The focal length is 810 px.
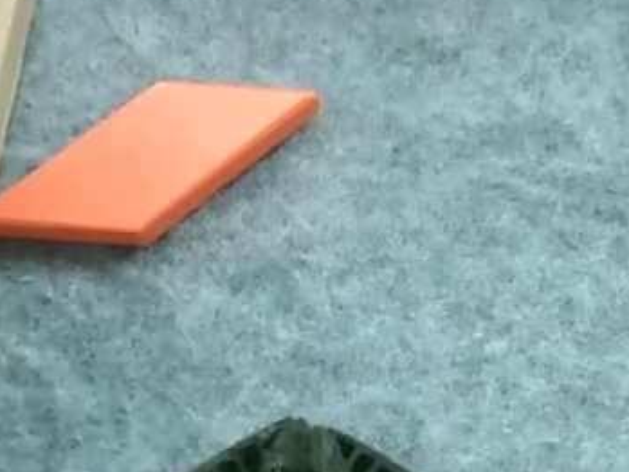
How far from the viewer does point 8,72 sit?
0.184 metres

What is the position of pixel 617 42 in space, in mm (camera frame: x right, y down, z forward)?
(71, -46, 192)

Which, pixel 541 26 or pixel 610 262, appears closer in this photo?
pixel 610 262

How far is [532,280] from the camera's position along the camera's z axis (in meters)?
0.171

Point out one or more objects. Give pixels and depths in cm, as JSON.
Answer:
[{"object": "orange parallelogram", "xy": [145, 161], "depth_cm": 17.2}]

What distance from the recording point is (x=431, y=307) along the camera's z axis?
16.9 cm

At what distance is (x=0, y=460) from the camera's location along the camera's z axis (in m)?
0.160

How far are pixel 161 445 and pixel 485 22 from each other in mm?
120

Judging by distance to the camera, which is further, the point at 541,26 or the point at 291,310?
the point at 541,26

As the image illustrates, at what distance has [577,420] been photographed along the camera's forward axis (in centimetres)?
16.0

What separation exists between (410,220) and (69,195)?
71mm

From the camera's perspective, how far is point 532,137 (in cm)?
18.3

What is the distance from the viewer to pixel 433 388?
0.535ft

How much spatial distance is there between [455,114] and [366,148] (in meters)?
0.022

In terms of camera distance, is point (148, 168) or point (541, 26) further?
point (541, 26)

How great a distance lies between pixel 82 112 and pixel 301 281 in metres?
0.063

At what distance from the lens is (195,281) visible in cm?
17.2

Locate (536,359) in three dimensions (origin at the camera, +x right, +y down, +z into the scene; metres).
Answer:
(0.046, 0.026, 0.165)
